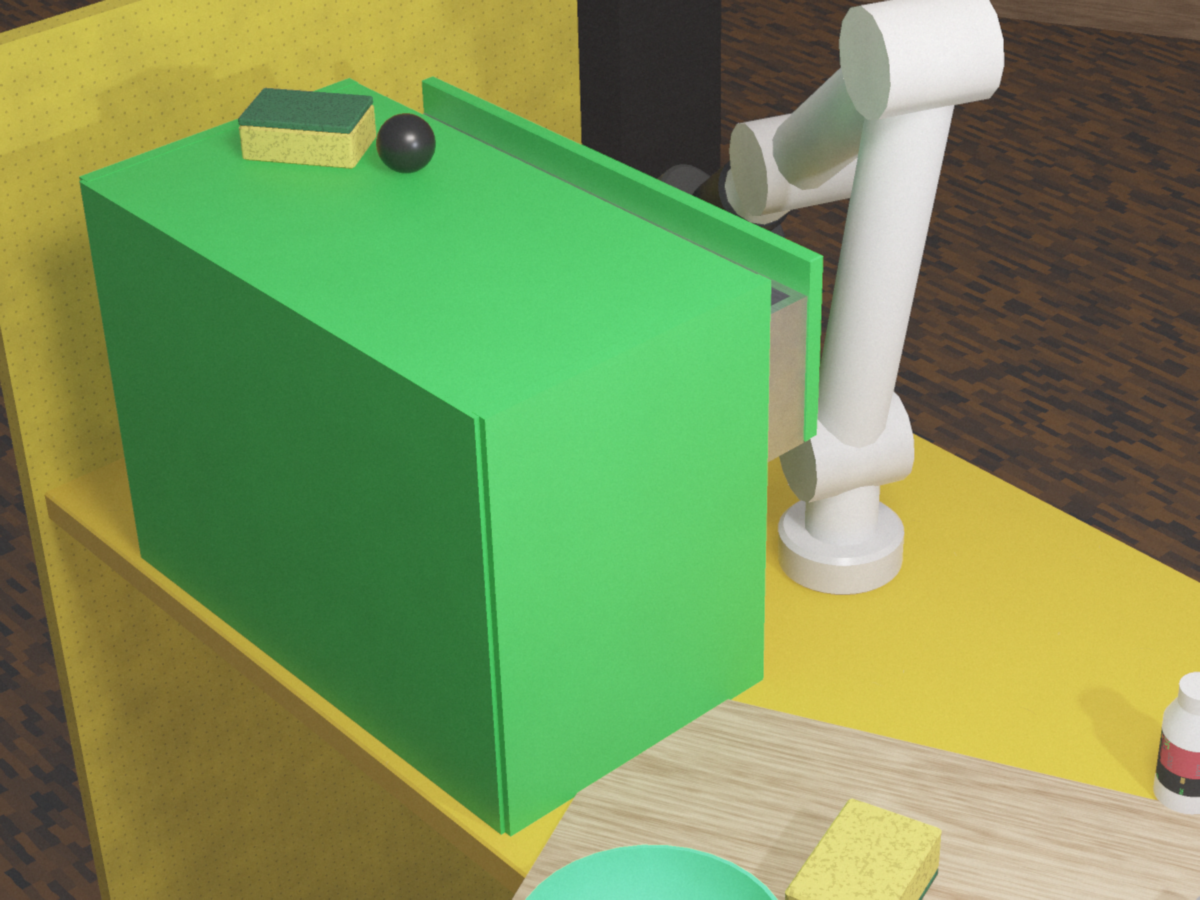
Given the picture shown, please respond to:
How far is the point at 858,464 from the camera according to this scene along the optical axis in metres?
1.718

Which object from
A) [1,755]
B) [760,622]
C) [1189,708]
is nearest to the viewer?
[1189,708]

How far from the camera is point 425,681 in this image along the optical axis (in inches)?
61.13

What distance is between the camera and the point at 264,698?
2194 mm

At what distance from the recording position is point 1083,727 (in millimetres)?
1635

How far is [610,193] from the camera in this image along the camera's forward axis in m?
1.695

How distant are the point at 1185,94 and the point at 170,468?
315.7 centimetres

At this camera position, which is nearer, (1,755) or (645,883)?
(645,883)

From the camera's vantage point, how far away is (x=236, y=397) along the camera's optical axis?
5.251 ft

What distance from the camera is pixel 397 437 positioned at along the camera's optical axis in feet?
4.767

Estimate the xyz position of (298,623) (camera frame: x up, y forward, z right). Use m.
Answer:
(-0.125, 1.666, -0.218)

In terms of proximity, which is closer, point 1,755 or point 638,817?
point 638,817

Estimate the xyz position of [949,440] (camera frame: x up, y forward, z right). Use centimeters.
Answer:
(1.4, 344.2, 52.2)

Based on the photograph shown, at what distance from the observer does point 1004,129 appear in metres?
4.334

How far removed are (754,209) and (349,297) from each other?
423mm

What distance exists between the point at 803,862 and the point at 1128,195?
2.790 meters

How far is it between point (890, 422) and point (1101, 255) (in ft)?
7.545
